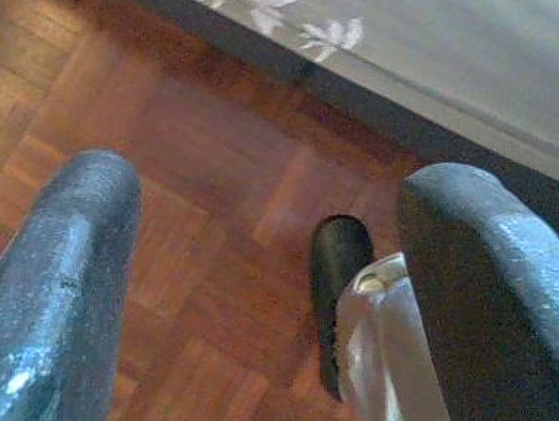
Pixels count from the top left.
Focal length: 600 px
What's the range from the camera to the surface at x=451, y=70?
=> 40.0 cm.
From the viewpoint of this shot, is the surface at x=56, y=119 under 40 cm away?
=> No.
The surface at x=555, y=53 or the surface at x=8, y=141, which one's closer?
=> The surface at x=555, y=53.
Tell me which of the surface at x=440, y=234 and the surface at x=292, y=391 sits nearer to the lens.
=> The surface at x=440, y=234.
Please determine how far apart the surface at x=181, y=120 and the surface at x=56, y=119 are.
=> 14.6 cm.
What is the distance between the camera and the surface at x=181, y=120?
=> 67.0 cm.
